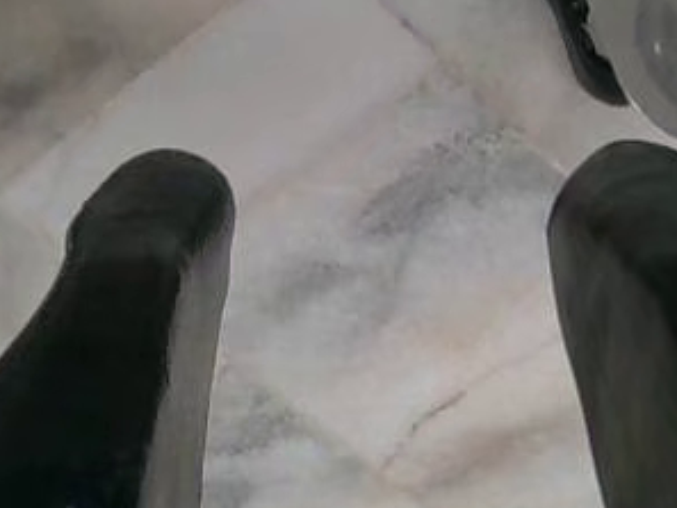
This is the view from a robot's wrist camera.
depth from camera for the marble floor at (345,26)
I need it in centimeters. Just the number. 58
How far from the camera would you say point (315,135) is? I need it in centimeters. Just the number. 62
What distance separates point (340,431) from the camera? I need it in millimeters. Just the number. 716
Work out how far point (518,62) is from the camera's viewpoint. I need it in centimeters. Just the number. 59
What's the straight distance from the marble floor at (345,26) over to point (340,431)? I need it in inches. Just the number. 12
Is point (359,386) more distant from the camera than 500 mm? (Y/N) Y
